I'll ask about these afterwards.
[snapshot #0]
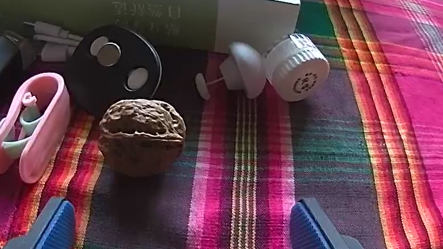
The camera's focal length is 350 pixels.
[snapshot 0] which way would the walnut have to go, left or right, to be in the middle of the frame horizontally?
right

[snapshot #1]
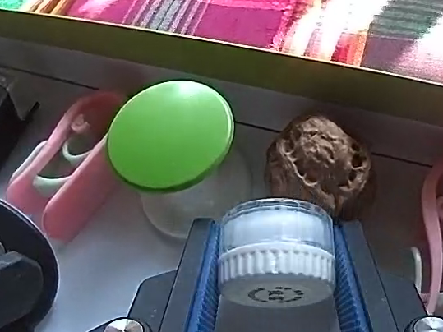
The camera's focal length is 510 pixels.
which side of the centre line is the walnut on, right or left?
right

